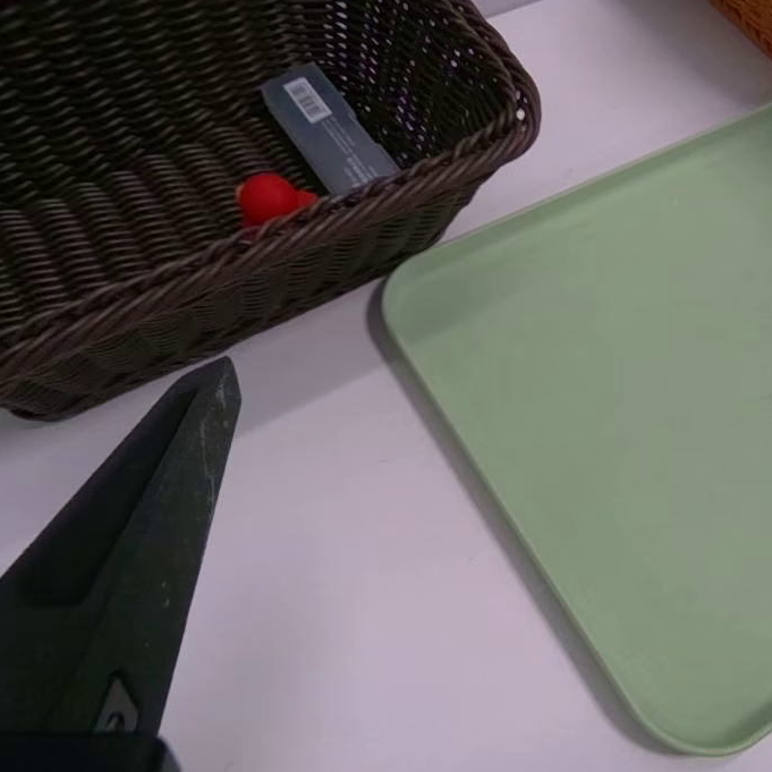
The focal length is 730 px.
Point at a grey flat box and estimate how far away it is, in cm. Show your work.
Location: (325, 128)
Edges: (300, 152), (351, 111)
Apparent size = √((351 − 300)² + (152 − 111)²) = 65 px
Actual size ≈ 3.7 cm
Distance = focal length × actual size ÷ apparent size = 730 × 3.7 ÷ 65 = 41.6 cm
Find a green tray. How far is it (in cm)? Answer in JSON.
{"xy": [745, 333], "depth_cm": 37.8}
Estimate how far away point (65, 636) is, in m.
0.070
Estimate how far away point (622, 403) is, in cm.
35.7
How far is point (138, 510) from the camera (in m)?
0.086
